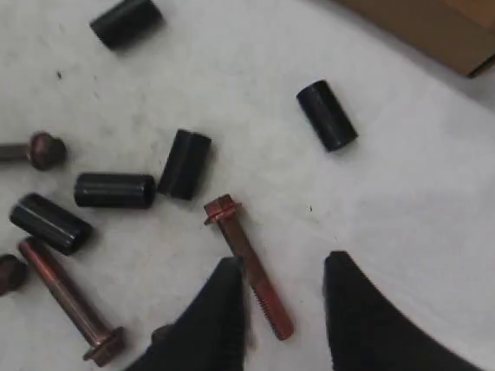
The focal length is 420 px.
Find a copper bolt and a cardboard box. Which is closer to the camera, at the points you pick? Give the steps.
Copper bolt: pixel (45, 151), depth ≈ 20.3 cm
Cardboard box: pixel (466, 15), depth ≈ 17.1 cm
Depths: 17.1 < 20.3
Answer: cardboard box
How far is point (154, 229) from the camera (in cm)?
21.1
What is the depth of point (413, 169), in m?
0.211
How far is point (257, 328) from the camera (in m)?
0.206
